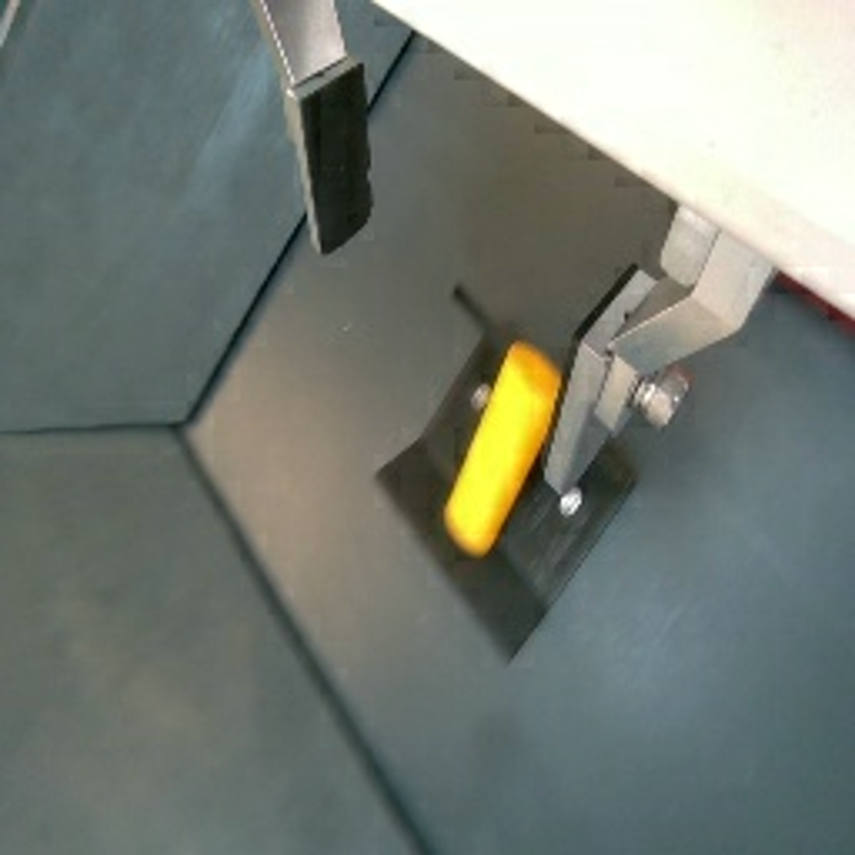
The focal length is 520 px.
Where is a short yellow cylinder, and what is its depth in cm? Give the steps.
Location: (512, 432)
Edge pixels: (476, 440), (531, 462)
Size in pixels = √((531 − 476)² + (462 − 440)²) = 59 px
Actual size ≈ 3.2 cm
Depth = focal length × actual size ÷ size in pixels = 520 × 3.2 ÷ 59 = 28.2 cm
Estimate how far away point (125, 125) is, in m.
0.38
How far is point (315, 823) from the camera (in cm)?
33.2
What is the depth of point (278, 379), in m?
0.42
